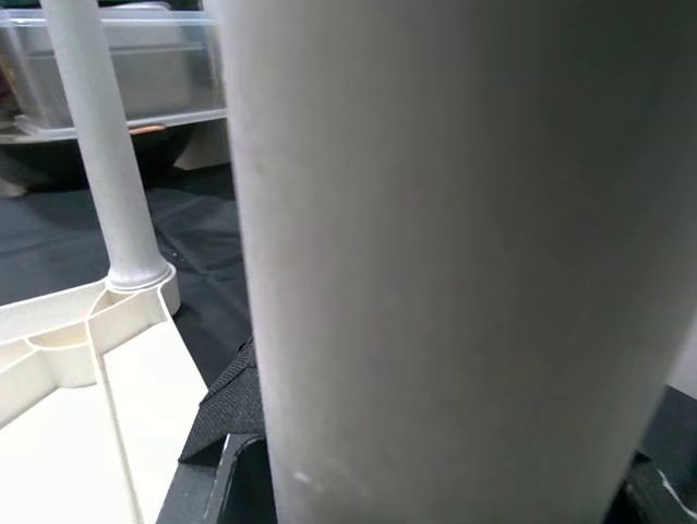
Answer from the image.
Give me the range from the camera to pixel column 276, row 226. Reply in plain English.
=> The camera sees pixel column 276, row 226 at a depth of 1.9 inches.
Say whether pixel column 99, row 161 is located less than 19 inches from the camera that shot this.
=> Yes.
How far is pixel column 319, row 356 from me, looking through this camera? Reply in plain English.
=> Seen from the camera, pixel column 319, row 356 lies at a depth of 2.0 inches.
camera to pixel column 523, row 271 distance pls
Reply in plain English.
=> Along the camera's viewing axis, pixel column 523, row 271 is 1.7 inches out.
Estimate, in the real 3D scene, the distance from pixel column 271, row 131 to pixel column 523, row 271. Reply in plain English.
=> Pixel column 271, row 131 and pixel column 523, row 271 are 1.1 inches apart.
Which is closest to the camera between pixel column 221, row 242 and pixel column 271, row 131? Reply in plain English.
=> Out of pixel column 221, row 242 and pixel column 271, row 131, closest to the camera is pixel column 271, row 131.
